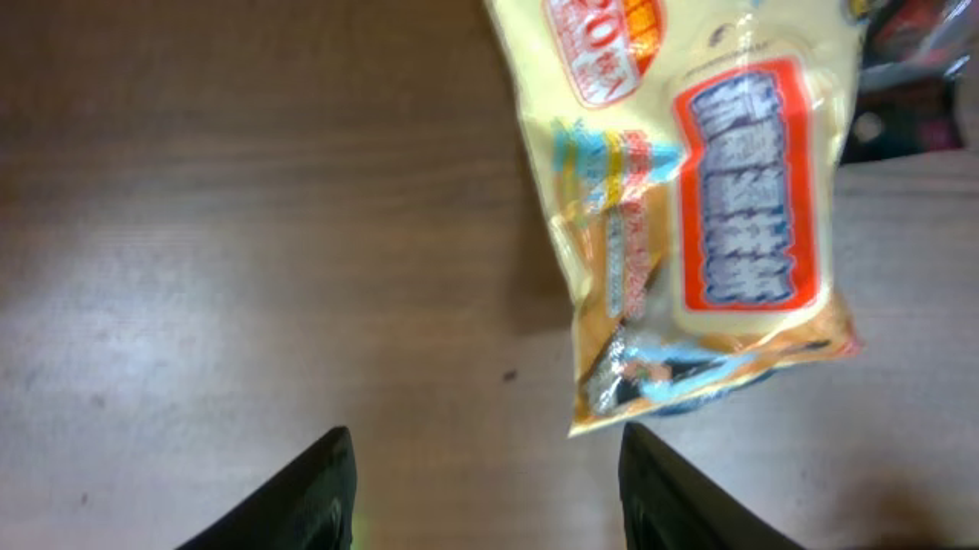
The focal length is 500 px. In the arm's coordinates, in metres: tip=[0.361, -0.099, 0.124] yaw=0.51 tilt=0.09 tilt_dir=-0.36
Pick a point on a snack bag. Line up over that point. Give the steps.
Snack bag: at (684, 97)
Going straight down, the gripper lands at: (472, 197)
Error right in the picture ~ 0.070 m
Error up in the picture ~ 0.047 m
Picture right, in the arm's axes = (cos(yaw), sin(yaw)) = (cos(0.51), sin(0.51)) = (0.873, 0.488)
Picture up, in the arm's axes = (-sin(yaw), cos(yaw)) = (-0.488, 0.873)
Move = error right * picture right + error up * picture up = 0.070 * (0.873, 0.488) + 0.047 * (-0.488, 0.873) = (0.038, 0.075) m
New position = tip + move = (0.361, -0.099) + (0.038, 0.075) = (0.399, -0.024) m
Distance to move = sqrt(0.038**2 + 0.075**2) = 0.084 m
Already lined up (within 0.02 m)? 0.084 >= 0.02, so no
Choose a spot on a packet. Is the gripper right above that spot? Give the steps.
Packet: at (920, 32)
Going straight down, the gripper lands at: (472, 197)
Error right in the picture ~ 0.141 m
Error up in the picture ~ 0.068 m
Picture right, in the arm's axes = (cos(yaw), sin(yaw)) = (cos(0.51), sin(0.51)) = (0.873, 0.488)
Picture up, in the arm's axes = (-sin(yaw), cos(yaw)) = (-0.488, 0.873)
Move = error right * picture right + error up * picture up = 0.141 * (0.873, 0.488) + 0.068 * (-0.488, 0.873) = (0.090, 0.128) m
New position = tip + move = (0.361, -0.099) + (0.090, 0.128) = (0.451, 0.029) m
Distance to move = sqrt(0.090**2 + 0.128**2) = 0.156 m
Lined up (within 0.02 m)? 0.156 >= 0.02, so no
